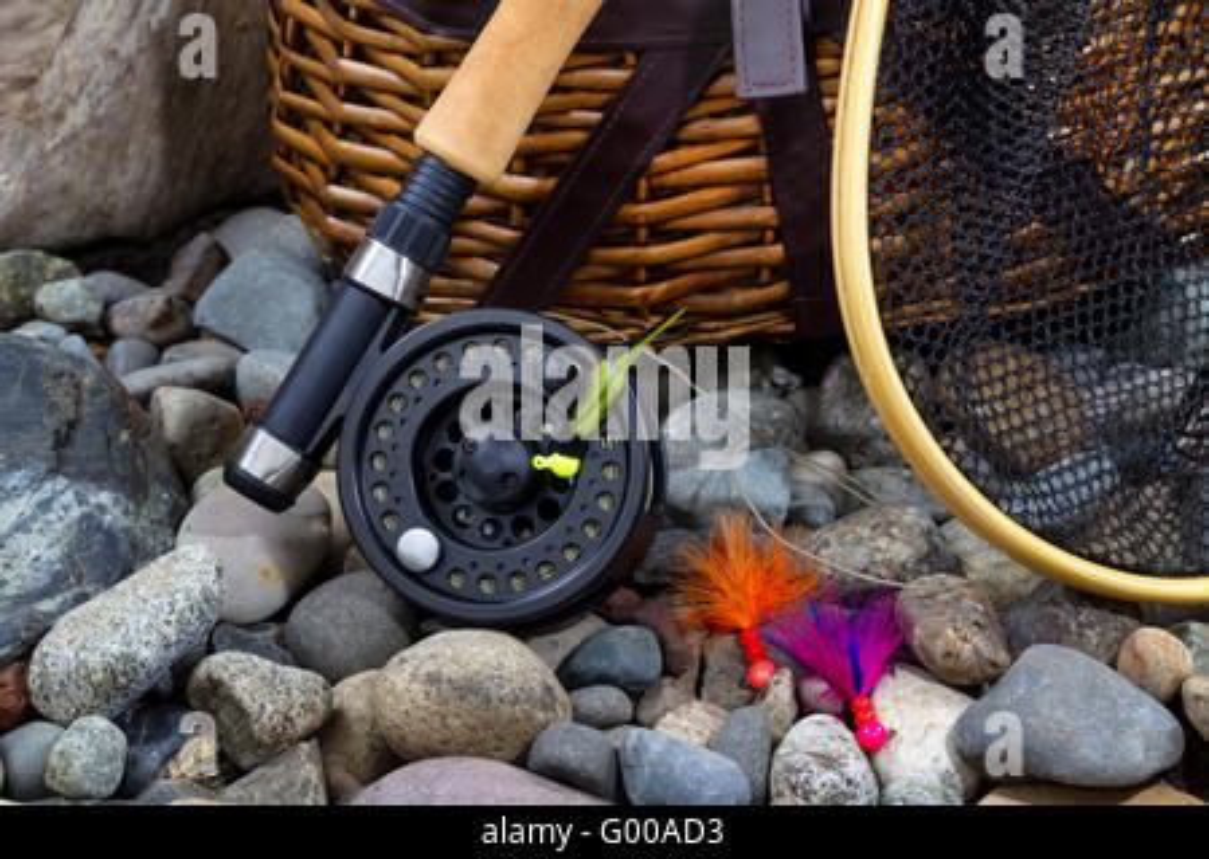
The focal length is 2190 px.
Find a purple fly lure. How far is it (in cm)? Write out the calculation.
Location: (844, 650)
Endpoints: (815, 599), (887, 739)
Apparent size = √((887 - 815)² + (739 - 599)²) = 157 px
Actual size ≈ 4.3 cm
Depth = focal length × actual size / apparent size = 2190 × 4.3 / 157 = 60.0 cm
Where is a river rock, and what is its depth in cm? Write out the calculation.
Location: (468, 785)
Endpoints: (366, 787), (603, 801)
Apparent size = √((603 - 366)² + (801 - 787)²) = 237 px
Actual size ≈ 5.9 cm
Depth = focal length × actual size / apparent size = 2190 × 5.9 / 237 = 54.5 cm
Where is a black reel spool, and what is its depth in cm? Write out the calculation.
Location: (487, 481)
Endpoints: (364, 379), (613, 581)
Apparent size = √((613 - 364)² + (581 - 379)²) = 321 px
Actual size ≈ 8.9 cm
Depth = focal length × actual size / apparent size = 2190 × 8.9 / 321 = 60.7 cm
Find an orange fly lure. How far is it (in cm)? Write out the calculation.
Location: (740, 586)
Endpoints: (724, 514), (761, 688)
Apparent size = √((761 - 724)² + (688 - 514)²) = 178 px
Actual size ≈ 5.0 cm
Depth = focal length × actual size / apparent size = 2190 × 5.0 / 178 = 61.5 cm
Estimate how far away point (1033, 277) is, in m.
0.616
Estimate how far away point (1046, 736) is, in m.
0.551
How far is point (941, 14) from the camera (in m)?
0.605
